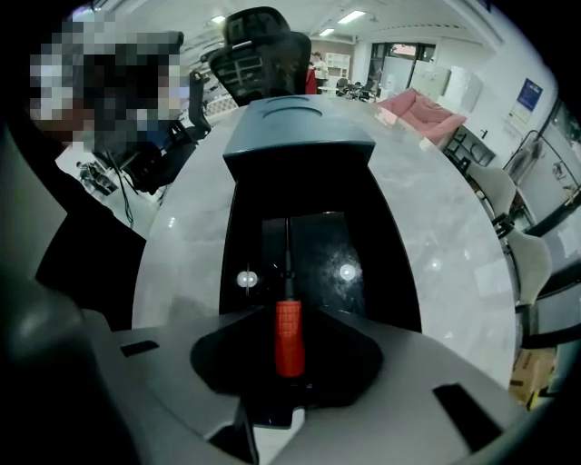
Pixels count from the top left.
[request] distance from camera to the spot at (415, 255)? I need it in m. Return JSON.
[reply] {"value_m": 0.126}
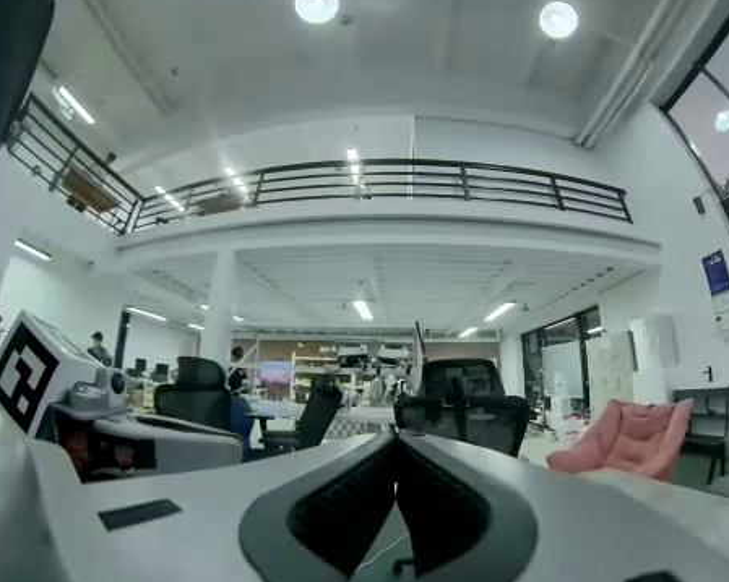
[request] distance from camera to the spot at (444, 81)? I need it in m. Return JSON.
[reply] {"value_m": 2.905}
